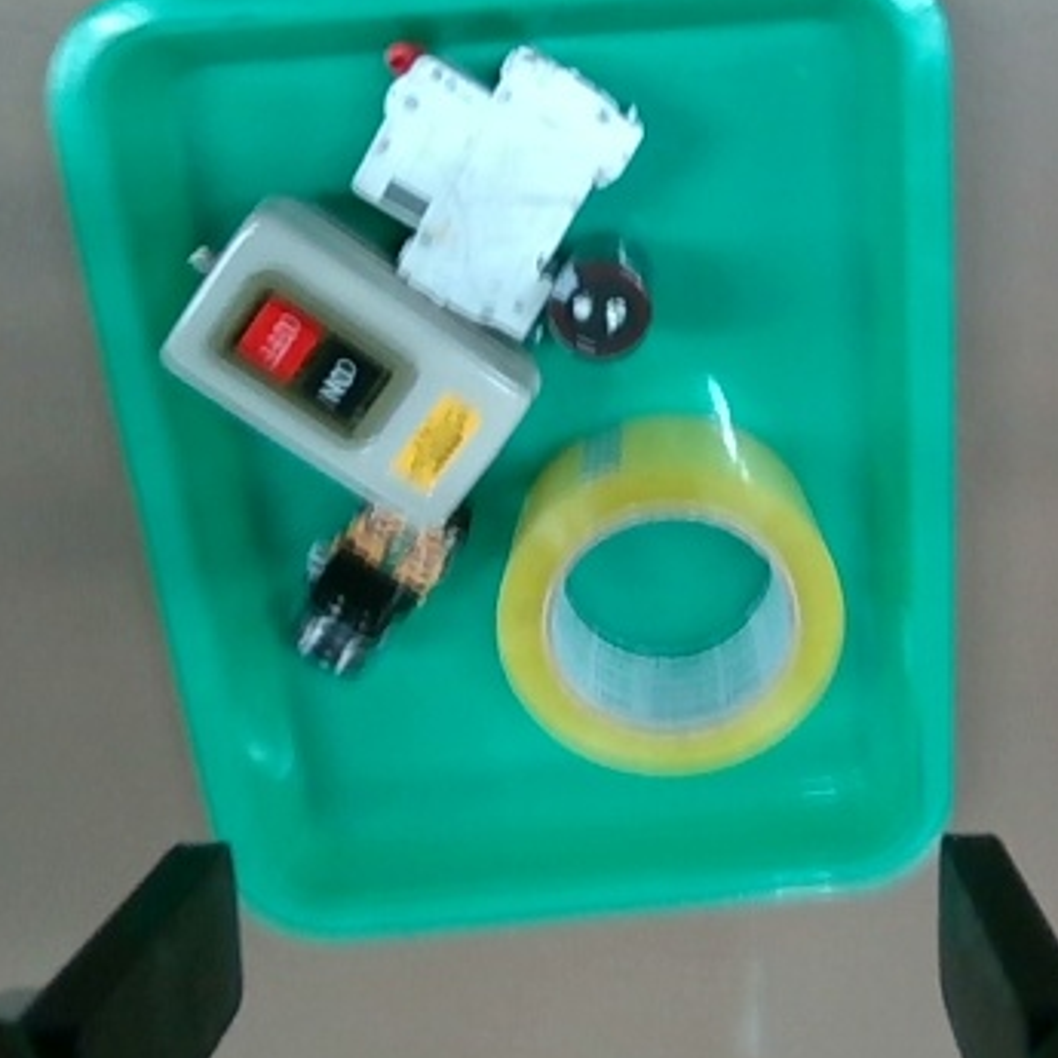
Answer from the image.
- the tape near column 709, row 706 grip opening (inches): 4.2
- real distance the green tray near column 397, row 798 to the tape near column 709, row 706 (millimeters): 134
